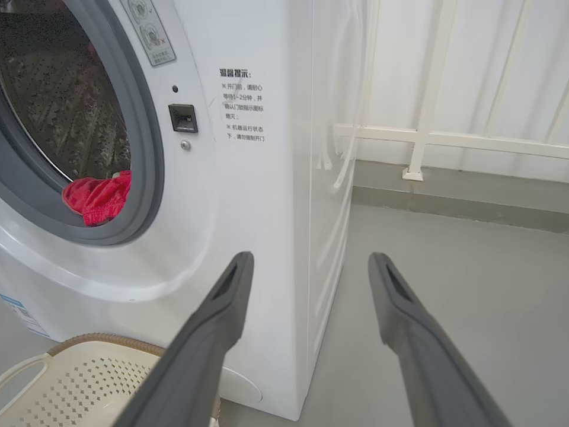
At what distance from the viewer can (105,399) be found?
1.644 feet

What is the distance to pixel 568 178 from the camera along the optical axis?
1054mm

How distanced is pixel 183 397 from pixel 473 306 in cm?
79.7

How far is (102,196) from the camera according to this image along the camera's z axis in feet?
1.319

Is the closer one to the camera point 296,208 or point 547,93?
point 296,208

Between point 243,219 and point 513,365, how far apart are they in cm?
63.8

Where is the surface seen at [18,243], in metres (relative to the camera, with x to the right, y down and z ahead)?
(-0.411, 0.046, 0.453)

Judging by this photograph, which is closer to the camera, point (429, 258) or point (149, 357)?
point (149, 357)

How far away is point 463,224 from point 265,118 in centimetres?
101.2

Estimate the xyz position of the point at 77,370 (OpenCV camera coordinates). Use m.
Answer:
(-0.345, 0.261, 0.468)

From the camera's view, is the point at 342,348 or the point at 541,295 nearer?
the point at 342,348

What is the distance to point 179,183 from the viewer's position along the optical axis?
0.293m

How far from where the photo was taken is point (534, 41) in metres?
0.895

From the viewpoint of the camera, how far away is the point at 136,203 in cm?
32.2

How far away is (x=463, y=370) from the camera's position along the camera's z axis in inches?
2.25

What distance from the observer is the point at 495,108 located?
0.987 m

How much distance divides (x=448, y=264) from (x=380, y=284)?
0.850 metres

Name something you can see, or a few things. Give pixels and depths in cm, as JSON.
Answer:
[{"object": "red fabric", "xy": [96, 198], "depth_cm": 39.9}]
